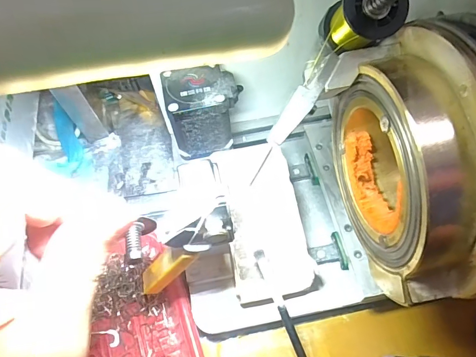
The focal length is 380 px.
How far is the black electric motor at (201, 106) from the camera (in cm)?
27.9
